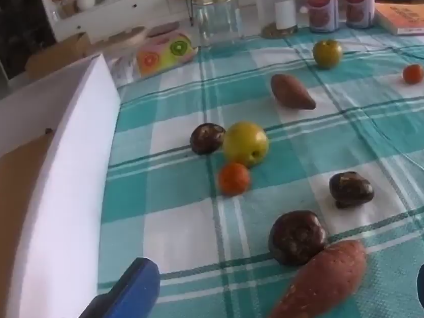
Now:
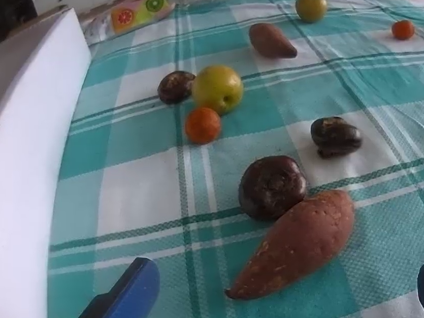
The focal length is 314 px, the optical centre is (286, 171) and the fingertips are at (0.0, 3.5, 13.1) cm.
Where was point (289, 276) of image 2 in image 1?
[312, 312]
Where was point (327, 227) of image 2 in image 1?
[343, 273]
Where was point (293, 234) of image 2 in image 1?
[315, 280]
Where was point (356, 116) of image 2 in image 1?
[370, 167]
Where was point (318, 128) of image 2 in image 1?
[335, 183]
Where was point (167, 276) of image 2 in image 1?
[209, 312]
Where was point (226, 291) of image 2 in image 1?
out of view
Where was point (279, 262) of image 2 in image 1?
[304, 301]
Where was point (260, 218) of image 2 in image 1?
[288, 264]
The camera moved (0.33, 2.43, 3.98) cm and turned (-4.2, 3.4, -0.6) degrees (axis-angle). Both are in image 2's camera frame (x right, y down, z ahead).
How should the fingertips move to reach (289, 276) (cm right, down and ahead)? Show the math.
In image 1: (312, 312)
Lens distortion: too large to triangulate
Estimated depth ≈ 17.2 cm
Right of the camera ≈ 0.2 cm
Down from the camera ≈ 5.9 cm
Offset = (right, down, depth) - fingertips = (0.2, 5.9, 17.2) - (0.0, 3.5, 13.1) = (0.2, 2.4, 4.1) cm
Between the fingers? no
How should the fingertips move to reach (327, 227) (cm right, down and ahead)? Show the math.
In image 1: (343, 273)
Lens distortion: too large to triangulate
Estimated depth ≈ 17.7 cm
Right of the camera = (x - centre x) · depth / focal length = (327 - 286) · 17.7 / 314 = 2.3 cm
Down from the camera = (y - centre y) · depth / focal length = (227 - 171) · 17.7 / 314 = 3.2 cm
Offset = (right, down, depth) - fingertips = (2.3, 3.2, 17.7) - (0.0, 3.5, 13.1) = (2.3, -0.3, 4.6) cm
Between the fingers? no
